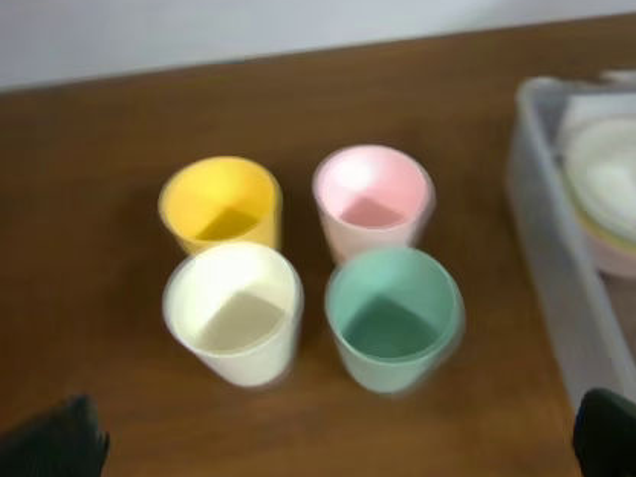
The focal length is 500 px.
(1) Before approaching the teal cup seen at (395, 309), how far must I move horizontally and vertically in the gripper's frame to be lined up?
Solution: right 1.5 in; down 5.1 in
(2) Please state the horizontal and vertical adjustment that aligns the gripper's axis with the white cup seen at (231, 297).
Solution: left 3.1 in; down 4.5 in
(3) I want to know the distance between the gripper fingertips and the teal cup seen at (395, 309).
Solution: roughly 10.6 in
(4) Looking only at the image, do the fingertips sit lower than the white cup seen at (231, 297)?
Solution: yes
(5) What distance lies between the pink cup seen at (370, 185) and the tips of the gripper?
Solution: roughly 11.0 in
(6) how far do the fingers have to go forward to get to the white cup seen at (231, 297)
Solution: roughly 8.8 in
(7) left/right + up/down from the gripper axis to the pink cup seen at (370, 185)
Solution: right 0.8 in; down 2.0 in
